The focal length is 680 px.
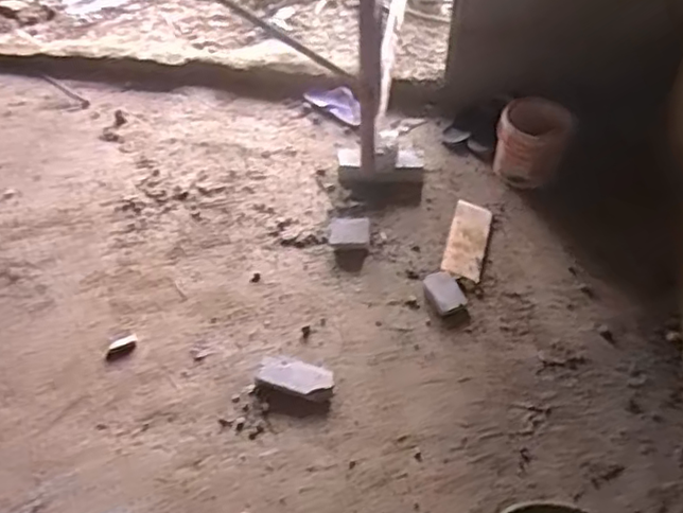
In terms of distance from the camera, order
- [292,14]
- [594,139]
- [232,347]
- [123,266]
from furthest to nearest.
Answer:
1. [292,14]
2. [594,139]
3. [123,266]
4. [232,347]

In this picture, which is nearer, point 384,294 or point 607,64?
point 384,294

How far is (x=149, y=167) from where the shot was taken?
1.964m

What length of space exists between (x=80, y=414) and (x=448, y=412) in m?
0.803

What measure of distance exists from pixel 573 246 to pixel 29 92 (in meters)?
1.722

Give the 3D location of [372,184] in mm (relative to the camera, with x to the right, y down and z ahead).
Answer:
(85, -194, 1840)

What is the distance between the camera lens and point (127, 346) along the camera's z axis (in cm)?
157.4

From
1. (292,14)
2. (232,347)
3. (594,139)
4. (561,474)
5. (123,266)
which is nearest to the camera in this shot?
(561,474)

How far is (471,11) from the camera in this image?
73.79 inches

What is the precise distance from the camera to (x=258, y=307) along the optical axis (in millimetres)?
1651

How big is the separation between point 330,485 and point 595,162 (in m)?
1.179

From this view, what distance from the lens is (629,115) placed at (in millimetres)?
1932

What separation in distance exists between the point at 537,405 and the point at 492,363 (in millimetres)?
135

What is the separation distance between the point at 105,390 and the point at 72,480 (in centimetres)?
20.5

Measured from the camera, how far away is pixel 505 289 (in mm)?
1663

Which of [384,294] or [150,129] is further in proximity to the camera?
[150,129]

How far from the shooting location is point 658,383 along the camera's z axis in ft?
4.896

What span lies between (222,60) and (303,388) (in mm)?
1199

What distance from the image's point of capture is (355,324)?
5.316 feet

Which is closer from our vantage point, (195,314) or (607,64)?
(195,314)

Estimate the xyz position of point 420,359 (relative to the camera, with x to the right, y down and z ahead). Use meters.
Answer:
(0.182, 0.238, 1.559)

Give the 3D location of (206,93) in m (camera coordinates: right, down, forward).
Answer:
(-0.426, -0.512, 2.134)

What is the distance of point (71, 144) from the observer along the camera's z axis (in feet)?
6.669
